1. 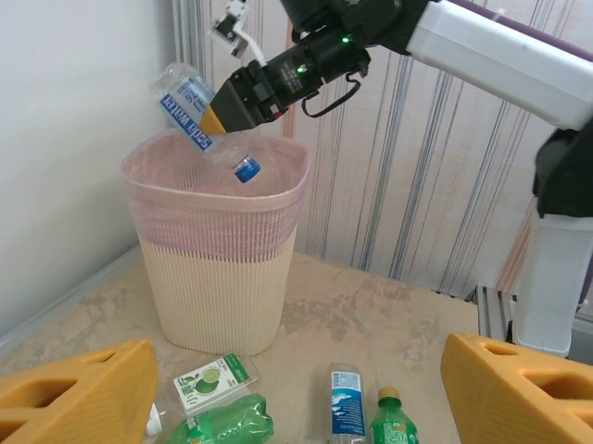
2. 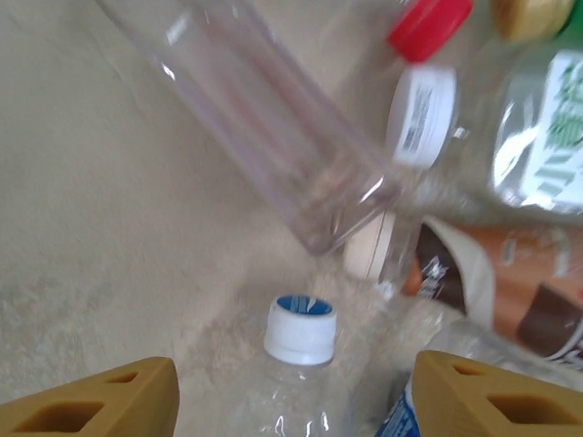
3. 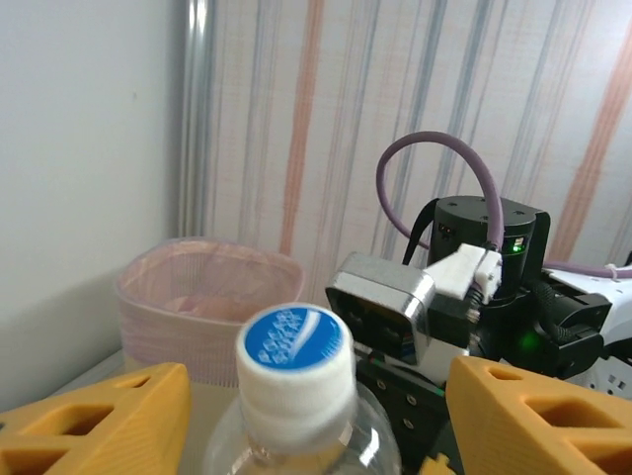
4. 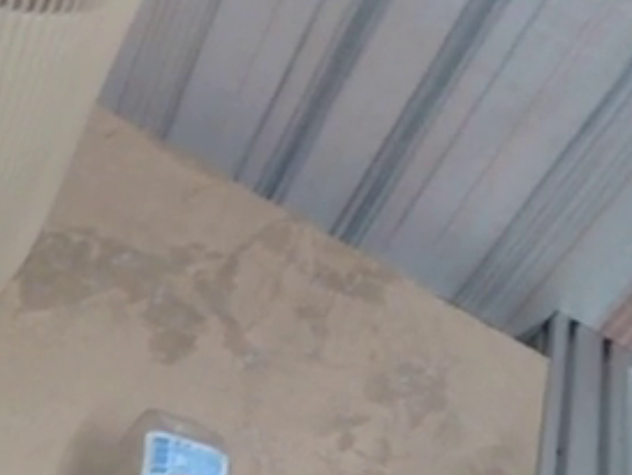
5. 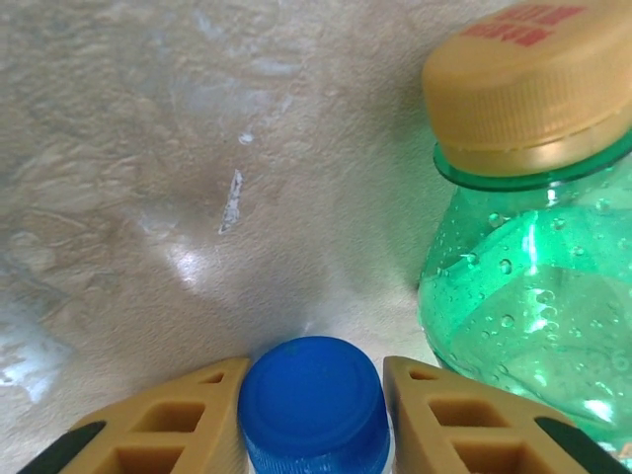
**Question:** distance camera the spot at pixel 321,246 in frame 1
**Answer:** 90.9 cm

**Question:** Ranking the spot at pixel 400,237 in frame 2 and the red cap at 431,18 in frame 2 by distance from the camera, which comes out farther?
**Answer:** the spot at pixel 400,237 in frame 2

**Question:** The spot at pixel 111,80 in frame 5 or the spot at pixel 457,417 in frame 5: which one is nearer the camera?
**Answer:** the spot at pixel 111,80 in frame 5

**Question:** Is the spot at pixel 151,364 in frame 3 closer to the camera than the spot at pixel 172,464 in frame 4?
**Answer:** no

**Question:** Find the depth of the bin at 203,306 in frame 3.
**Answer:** 70.9 cm

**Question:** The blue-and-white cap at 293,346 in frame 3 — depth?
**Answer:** 8.5 cm

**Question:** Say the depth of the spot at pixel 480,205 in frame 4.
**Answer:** 74.9 cm

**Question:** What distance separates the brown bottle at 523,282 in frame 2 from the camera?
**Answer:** 15.2 cm

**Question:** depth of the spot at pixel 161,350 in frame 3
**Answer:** 48.2 cm

